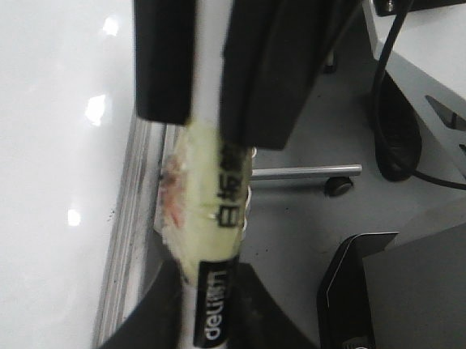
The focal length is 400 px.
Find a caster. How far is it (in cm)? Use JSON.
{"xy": [340, 185], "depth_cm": 109.8}
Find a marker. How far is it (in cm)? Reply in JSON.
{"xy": [211, 275], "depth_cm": 9.5}
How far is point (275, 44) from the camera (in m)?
0.08
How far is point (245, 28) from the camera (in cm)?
7.7
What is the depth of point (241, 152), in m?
0.09
